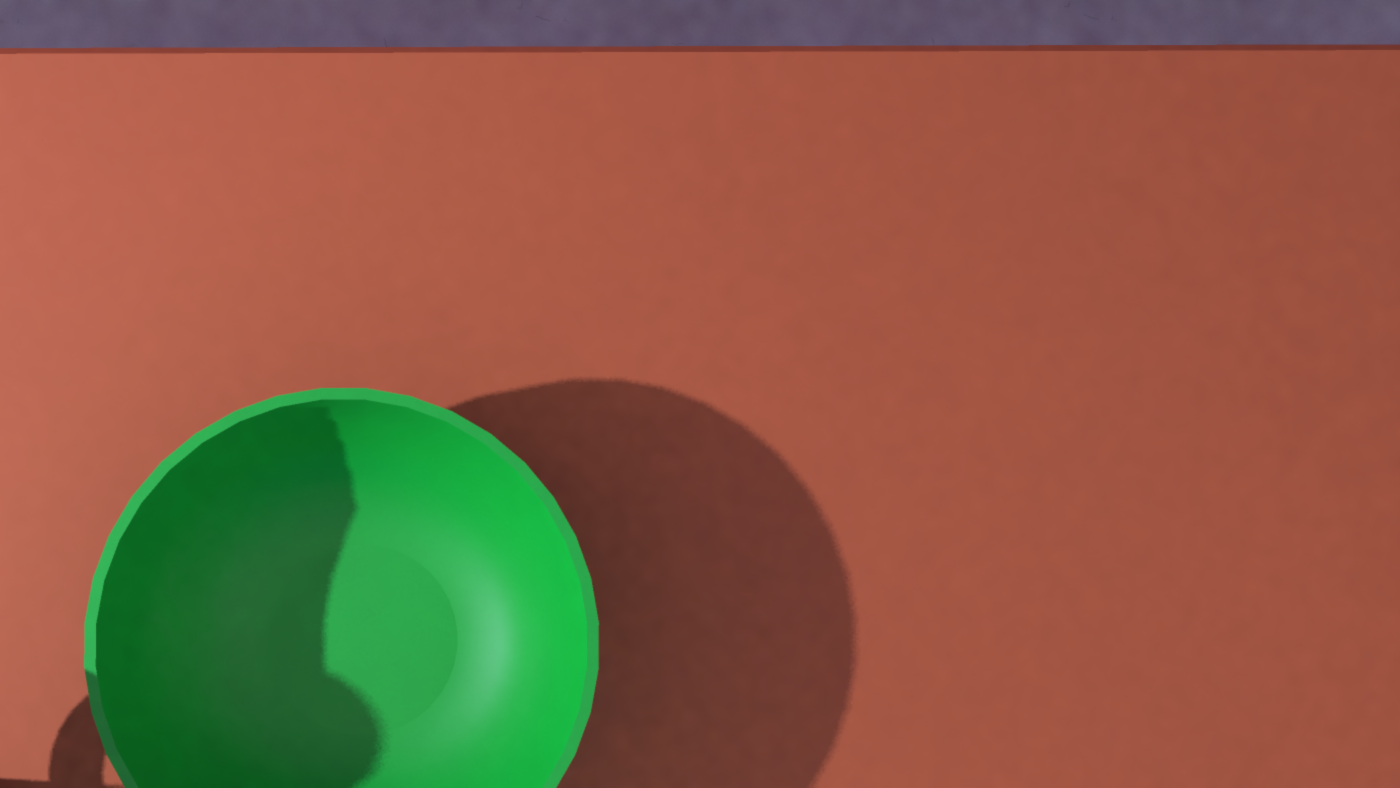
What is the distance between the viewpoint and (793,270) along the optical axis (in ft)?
2.645

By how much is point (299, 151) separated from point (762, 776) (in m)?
0.215

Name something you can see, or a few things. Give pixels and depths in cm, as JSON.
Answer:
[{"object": "bowl", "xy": [341, 607], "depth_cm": 79.7}]

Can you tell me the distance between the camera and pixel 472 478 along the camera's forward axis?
2.564 feet

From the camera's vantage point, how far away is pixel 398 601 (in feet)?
2.616

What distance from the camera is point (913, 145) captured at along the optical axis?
0.808 metres

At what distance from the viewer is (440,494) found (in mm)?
791

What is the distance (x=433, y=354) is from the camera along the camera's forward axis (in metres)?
0.805

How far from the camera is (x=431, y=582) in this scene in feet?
2.617

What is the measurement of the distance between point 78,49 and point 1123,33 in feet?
2.731

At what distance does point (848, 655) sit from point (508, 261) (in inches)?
5.67

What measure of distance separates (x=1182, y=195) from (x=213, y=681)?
29.8cm

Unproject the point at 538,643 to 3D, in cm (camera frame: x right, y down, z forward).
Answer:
(-4.4, 6.7, 78.5)

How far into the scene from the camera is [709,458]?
2.636ft

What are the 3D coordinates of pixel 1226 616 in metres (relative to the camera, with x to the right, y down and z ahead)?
(0.145, 0.061, 0.800)
